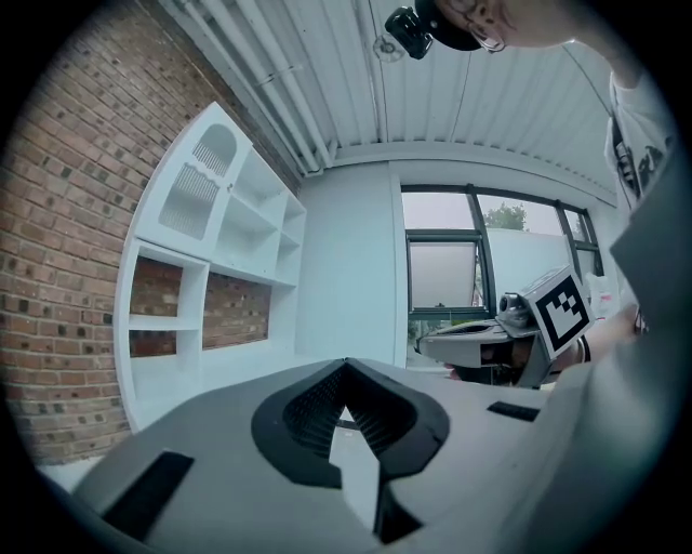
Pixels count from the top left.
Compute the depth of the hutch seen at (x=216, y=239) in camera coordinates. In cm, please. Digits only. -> 55
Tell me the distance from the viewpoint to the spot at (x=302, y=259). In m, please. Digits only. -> 1.55
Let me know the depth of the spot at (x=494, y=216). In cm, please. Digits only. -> 156
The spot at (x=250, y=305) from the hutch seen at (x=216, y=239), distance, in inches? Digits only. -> 28
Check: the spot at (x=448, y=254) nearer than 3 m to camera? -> Yes
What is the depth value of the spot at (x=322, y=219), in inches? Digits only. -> 63
